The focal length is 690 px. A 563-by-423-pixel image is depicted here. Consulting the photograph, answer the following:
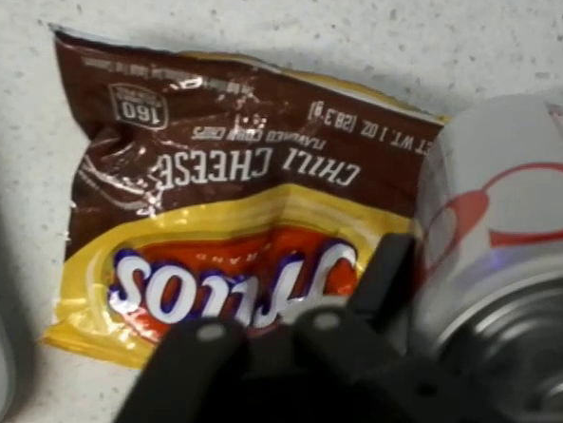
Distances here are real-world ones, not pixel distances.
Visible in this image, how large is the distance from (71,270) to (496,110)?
6.61 inches

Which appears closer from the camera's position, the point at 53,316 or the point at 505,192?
the point at 505,192

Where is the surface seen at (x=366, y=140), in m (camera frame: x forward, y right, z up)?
(0.216, 0.027, 0.022)

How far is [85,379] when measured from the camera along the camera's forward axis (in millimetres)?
320

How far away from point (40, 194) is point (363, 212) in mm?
126

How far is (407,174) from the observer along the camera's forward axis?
221mm

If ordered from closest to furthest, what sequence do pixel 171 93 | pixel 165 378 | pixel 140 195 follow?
pixel 165 378, pixel 171 93, pixel 140 195

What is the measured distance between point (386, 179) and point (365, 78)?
0.036 meters

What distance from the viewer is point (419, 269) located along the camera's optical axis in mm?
147

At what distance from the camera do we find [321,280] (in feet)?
0.813

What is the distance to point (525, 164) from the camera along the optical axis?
0.489 feet

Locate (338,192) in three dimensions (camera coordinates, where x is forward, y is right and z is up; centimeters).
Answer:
(22.6, 1.9, 0.6)

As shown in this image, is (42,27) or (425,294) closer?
(425,294)

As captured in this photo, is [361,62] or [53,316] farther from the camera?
[53,316]

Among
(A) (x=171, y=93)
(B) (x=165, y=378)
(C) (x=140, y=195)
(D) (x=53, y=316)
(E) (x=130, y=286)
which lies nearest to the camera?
(B) (x=165, y=378)

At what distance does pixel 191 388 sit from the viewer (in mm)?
106

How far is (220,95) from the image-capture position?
0.711 ft

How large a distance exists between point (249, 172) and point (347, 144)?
3.2 centimetres

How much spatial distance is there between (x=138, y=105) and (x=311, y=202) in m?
0.063

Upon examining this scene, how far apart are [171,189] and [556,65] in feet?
0.437

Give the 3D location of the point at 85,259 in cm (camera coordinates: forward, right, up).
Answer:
(26.8, -6.9, -1.7)

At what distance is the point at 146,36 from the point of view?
24.1cm

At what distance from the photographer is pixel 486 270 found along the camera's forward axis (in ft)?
0.395
